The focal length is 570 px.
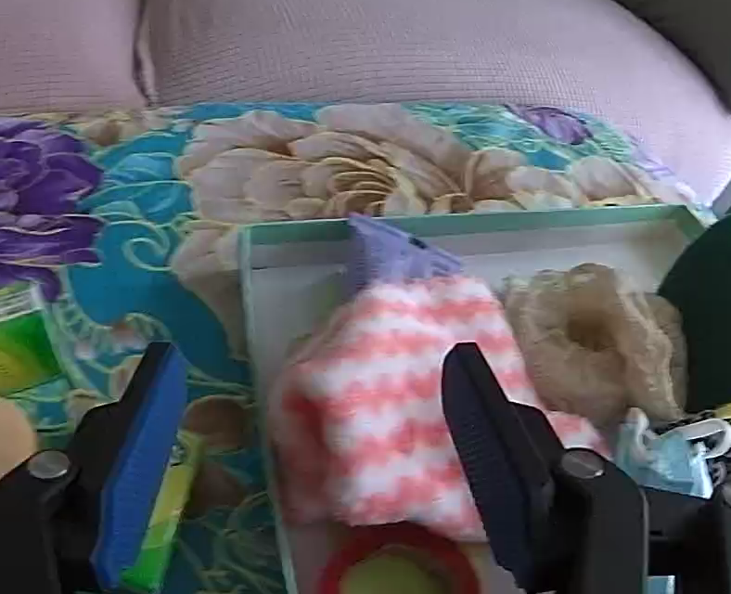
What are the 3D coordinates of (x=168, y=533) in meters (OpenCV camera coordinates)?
(-0.065, 0.084, 0.177)

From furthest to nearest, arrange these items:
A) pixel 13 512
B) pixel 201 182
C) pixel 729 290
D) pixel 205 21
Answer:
1. pixel 205 21
2. pixel 201 182
3. pixel 729 290
4. pixel 13 512

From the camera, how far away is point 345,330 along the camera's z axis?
0.202 metres

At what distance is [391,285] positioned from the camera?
0.228 meters

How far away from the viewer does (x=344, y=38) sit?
0.465m

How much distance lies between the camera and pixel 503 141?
0.404 meters

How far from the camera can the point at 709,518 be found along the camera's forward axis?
0.069 m

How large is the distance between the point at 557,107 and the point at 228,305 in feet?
1.227

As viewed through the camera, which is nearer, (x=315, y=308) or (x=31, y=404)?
(x=31, y=404)

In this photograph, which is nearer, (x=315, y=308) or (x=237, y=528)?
(x=237, y=528)

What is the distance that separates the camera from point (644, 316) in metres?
0.238

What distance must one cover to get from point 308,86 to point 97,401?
308 mm

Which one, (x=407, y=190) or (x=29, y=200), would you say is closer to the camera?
(x=29, y=200)

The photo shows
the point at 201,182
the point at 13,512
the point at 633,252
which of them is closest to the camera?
the point at 13,512

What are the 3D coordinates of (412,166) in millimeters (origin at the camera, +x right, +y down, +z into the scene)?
(31, -84, 362)

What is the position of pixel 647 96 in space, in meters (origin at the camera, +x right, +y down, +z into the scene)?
(0.338, -0.220, 0.580)

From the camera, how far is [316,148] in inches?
13.86

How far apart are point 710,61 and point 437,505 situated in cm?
80.0

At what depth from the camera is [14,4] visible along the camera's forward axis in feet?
1.293

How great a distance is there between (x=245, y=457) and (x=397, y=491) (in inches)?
2.86

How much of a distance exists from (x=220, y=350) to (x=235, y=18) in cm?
34.7

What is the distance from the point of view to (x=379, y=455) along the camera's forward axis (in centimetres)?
17.9

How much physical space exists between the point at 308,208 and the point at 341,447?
17.3cm
